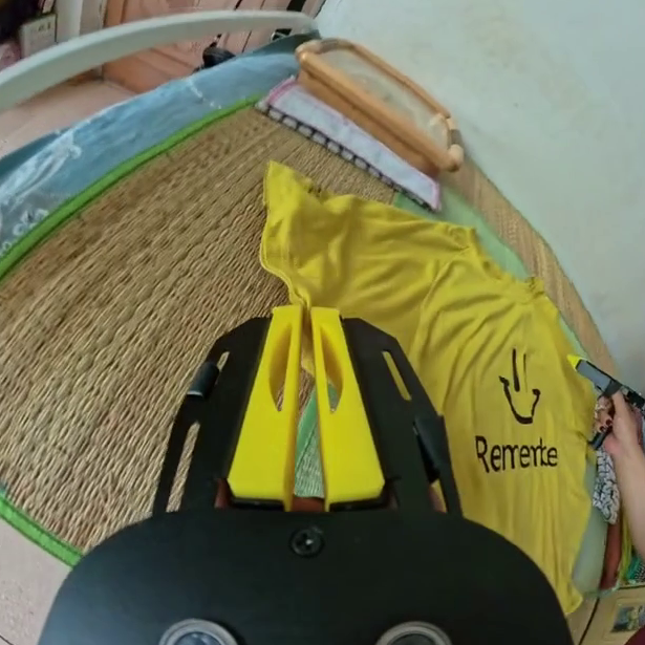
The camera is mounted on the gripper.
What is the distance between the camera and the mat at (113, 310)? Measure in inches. roughly 13.5 inches
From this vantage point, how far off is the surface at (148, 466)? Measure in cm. roughly 30.5 centimetres
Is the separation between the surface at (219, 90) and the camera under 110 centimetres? yes
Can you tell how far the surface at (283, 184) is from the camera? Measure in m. roughly 0.555 metres
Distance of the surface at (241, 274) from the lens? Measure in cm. roughly 47.0 centimetres
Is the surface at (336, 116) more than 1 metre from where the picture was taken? no
